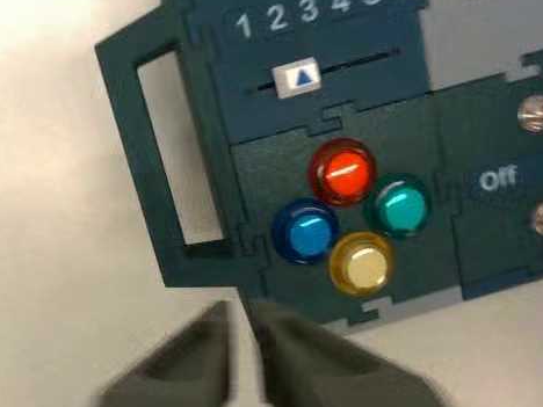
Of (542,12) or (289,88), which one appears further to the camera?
(542,12)

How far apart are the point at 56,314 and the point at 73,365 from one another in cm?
3.9

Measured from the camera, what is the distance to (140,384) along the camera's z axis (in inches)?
3.17

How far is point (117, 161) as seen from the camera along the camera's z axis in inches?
12.32

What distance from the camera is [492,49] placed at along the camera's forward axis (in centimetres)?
25.8

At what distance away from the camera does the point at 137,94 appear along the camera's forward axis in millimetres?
227

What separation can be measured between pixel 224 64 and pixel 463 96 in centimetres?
11.7

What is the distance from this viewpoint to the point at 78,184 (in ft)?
1.02

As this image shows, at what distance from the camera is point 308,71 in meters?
0.23

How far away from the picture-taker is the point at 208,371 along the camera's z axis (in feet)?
0.29

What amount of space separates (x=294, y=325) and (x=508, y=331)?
1.089ft

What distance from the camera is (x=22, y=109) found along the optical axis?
29.6cm

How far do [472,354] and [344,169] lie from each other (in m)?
0.23

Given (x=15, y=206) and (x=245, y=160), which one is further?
(x=15, y=206)

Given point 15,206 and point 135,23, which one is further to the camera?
point 15,206

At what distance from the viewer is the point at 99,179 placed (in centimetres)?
31.2

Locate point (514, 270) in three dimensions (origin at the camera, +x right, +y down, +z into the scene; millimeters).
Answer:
(127, 36, 279)

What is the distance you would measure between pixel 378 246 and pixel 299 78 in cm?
9.1

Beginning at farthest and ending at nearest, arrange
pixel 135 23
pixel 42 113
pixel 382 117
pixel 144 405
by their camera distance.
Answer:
pixel 42 113, pixel 382 117, pixel 135 23, pixel 144 405

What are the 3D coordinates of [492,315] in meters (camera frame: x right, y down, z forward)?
(0.160, 0.083, 0.385)

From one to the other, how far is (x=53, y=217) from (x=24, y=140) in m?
0.05

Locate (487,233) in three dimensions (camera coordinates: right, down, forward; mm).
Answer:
(110, 16, 272)

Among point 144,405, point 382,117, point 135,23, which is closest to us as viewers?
point 144,405
